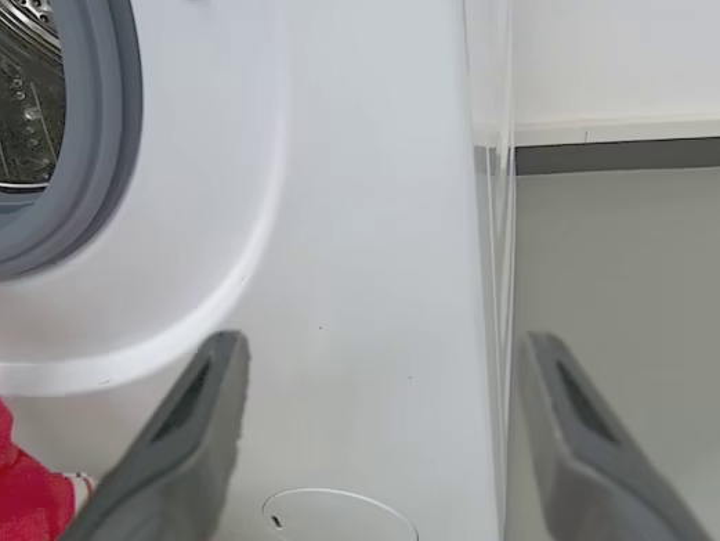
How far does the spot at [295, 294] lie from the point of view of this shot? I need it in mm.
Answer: Roughly 333 millimetres from the viewpoint.
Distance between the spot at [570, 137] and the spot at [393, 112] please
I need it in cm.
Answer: Around 71.0 centimetres, point to point.
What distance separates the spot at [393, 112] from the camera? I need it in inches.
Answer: Roughly 10.2 inches from the viewpoint.
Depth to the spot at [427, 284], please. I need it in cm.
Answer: It's about 31.4 centimetres away.
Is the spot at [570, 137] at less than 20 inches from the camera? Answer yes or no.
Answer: no
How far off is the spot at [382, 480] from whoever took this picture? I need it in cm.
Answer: The spot at [382, 480] sits about 43.3 centimetres away.
